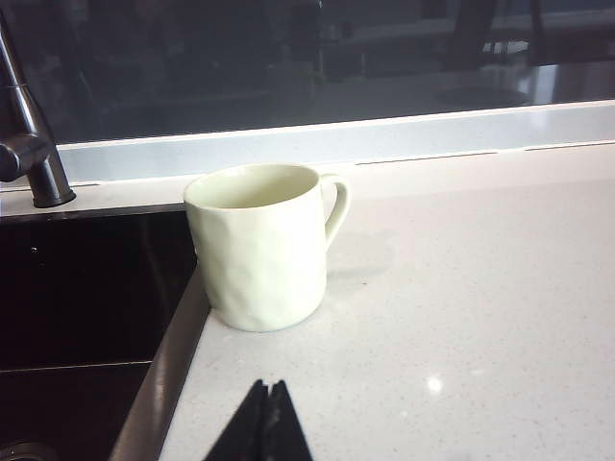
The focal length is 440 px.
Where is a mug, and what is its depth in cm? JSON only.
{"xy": [261, 232], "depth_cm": 25.2}
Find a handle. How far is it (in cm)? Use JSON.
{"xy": [342, 201], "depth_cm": 33.9}
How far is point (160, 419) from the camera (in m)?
0.231
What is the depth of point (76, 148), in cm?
59.1
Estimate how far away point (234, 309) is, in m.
0.285
